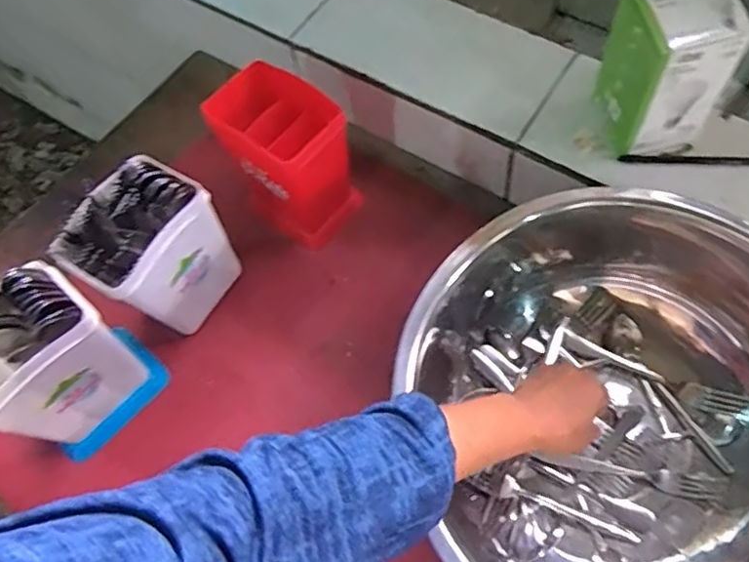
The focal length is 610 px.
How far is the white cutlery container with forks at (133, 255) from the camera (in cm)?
60.1
